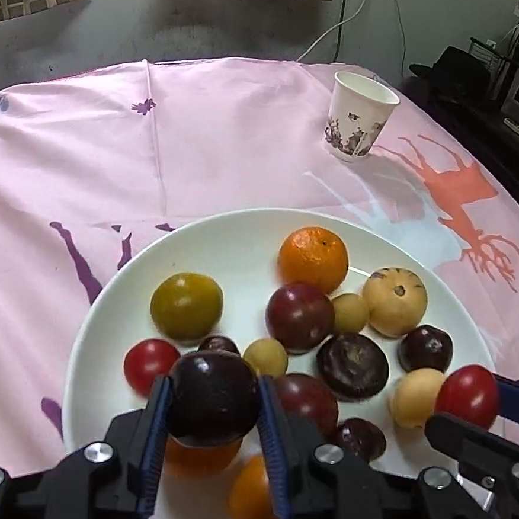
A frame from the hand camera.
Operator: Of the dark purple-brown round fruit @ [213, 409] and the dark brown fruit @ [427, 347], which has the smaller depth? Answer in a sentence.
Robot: The dark purple-brown round fruit sits closer.
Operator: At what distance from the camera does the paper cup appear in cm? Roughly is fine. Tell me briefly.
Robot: Estimated at 30 cm.
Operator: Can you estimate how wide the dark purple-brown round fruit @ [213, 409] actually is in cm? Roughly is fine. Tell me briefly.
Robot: Best guess: 3 cm.
